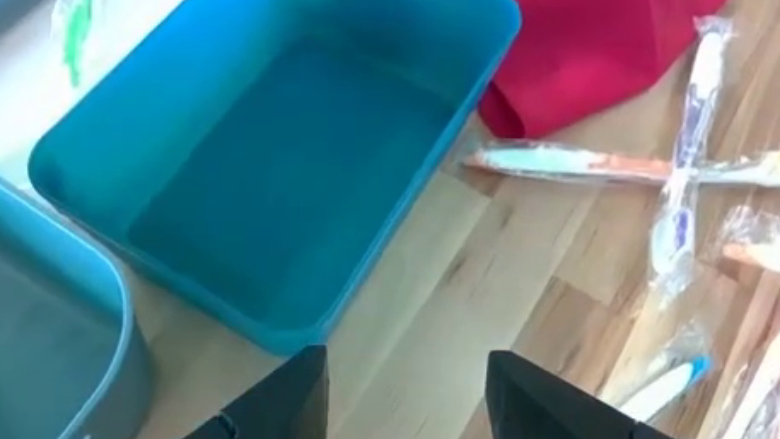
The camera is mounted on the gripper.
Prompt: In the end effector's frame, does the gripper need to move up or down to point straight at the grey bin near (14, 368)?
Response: Down.

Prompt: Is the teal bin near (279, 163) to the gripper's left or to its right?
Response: Left.

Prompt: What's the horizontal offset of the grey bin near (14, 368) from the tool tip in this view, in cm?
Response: Left: 15.5 cm.

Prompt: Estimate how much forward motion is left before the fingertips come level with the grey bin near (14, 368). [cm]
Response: 10.7 cm.

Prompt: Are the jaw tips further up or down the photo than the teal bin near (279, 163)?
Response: Down.

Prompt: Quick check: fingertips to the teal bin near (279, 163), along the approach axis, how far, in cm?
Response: 18.8 cm.

